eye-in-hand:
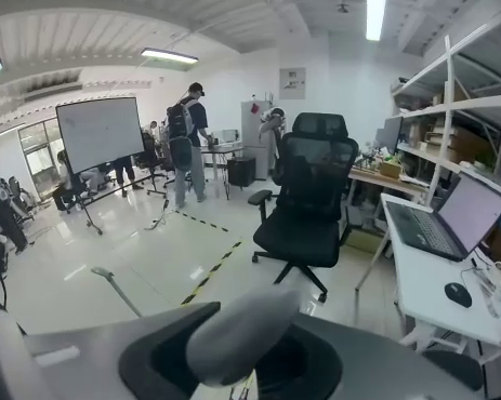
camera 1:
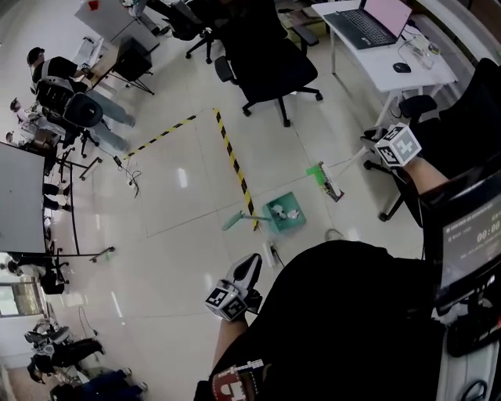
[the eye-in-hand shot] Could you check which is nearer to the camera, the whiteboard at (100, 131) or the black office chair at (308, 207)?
The black office chair.
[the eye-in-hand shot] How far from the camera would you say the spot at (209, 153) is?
2.4 m.
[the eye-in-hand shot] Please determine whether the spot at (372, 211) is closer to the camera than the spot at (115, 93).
Yes.
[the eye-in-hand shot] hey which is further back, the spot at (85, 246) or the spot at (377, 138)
The spot at (377, 138).
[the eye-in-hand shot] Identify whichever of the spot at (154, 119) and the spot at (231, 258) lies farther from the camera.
The spot at (154, 119).
